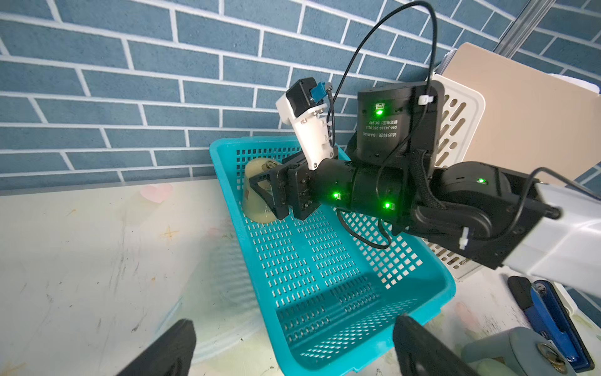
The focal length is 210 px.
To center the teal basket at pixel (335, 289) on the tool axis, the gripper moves 3in to the right and 8in down.
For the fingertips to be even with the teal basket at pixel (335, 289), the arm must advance 7in.
